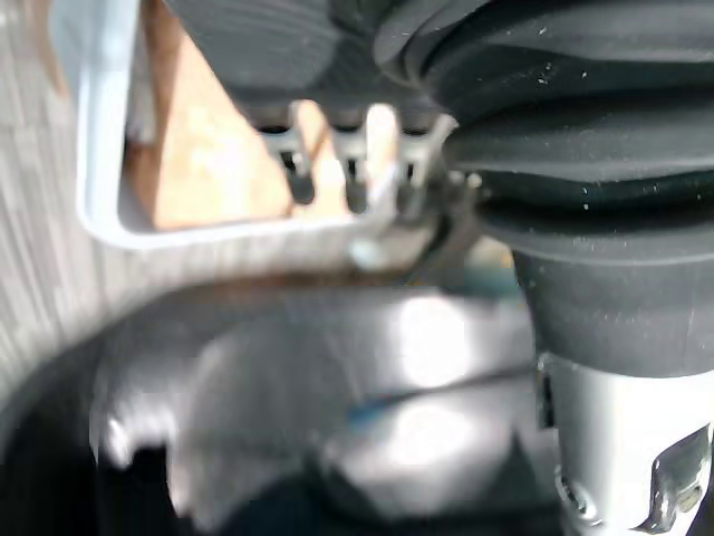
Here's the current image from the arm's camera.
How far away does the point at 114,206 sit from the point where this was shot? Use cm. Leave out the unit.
35.2

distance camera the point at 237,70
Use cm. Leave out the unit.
8.6

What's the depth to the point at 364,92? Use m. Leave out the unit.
0.095

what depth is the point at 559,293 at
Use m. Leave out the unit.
0.063

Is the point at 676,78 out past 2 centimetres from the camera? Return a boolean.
true

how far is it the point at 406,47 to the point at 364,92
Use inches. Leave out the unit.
1.3

